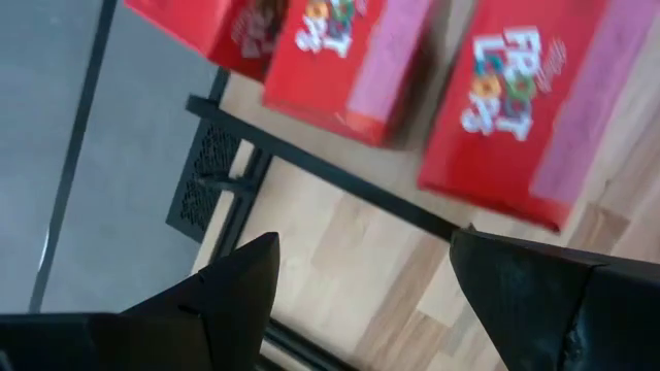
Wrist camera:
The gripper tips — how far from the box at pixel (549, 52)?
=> Around 76 millimeters to the box at pixel (549, 52).
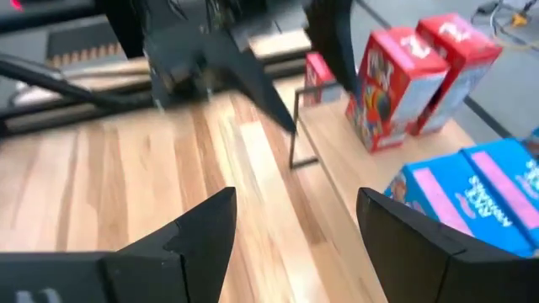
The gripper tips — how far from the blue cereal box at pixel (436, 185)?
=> Around 116 millimeters to the blue cereal box at pixel (436, 185).
